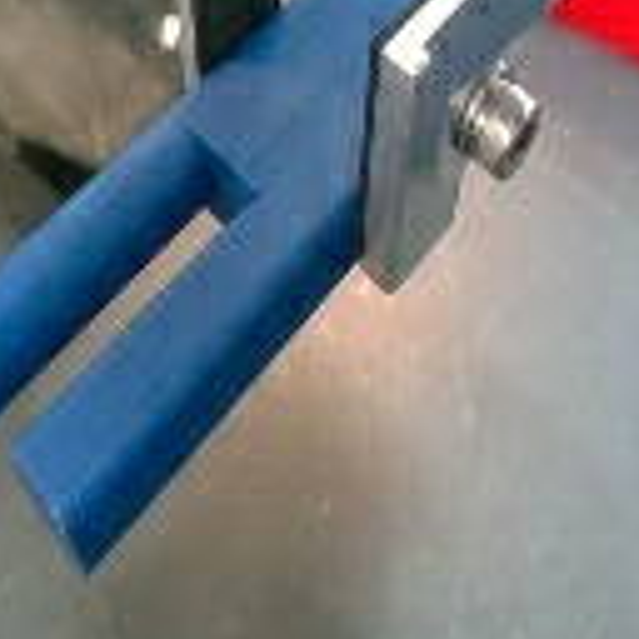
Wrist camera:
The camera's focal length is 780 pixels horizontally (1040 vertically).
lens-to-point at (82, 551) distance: 107 millimeters
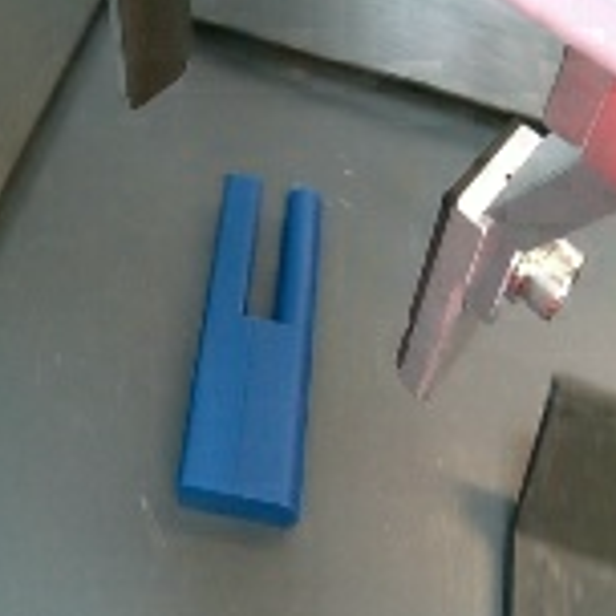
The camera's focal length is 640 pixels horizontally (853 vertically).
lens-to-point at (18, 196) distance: 247 millimeters
